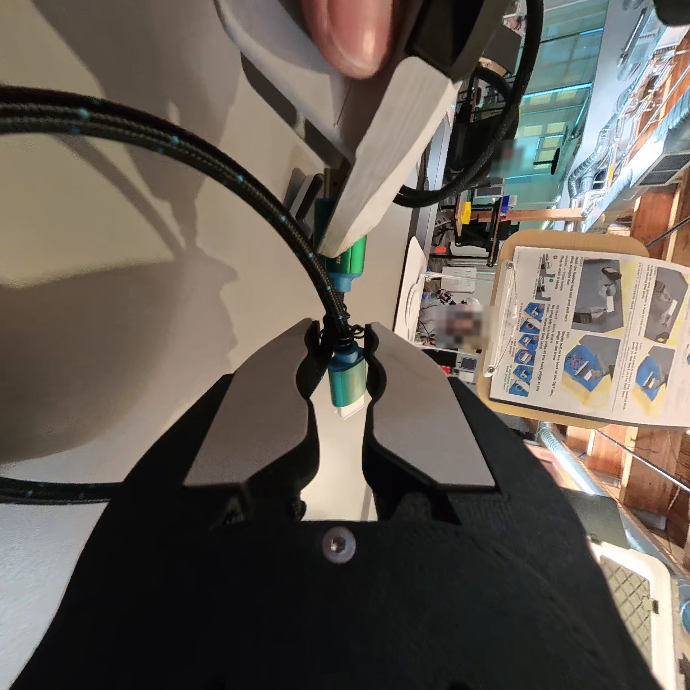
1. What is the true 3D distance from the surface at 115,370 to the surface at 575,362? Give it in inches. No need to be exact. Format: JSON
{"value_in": 25}
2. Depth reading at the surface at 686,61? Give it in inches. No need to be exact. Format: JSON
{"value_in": 155}
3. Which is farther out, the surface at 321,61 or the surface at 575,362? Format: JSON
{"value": "surface at 575,362"}
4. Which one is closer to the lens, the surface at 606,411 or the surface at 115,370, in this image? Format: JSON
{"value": "surface at 115,370"}
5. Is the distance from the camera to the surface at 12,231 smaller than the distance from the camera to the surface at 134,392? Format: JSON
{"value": true}
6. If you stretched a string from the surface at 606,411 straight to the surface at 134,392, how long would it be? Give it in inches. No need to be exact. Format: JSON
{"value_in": 26}
